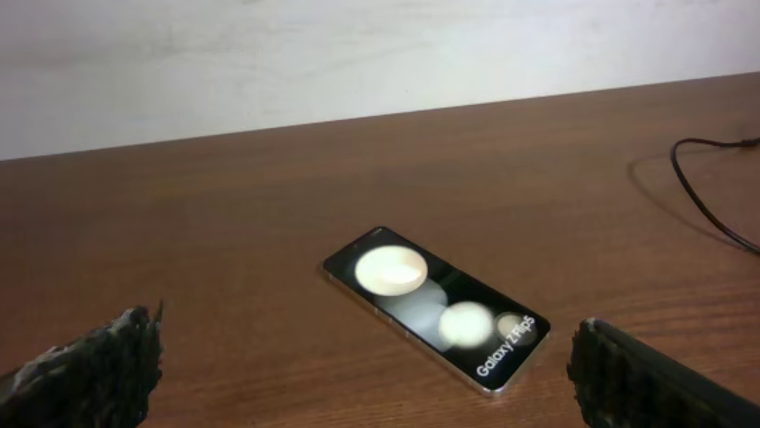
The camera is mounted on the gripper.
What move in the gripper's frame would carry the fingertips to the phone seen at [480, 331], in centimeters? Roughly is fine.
right by 7 centimeters, down by 15 centimeters, forward by 15 centimeters
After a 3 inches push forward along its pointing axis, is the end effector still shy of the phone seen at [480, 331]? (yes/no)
yes
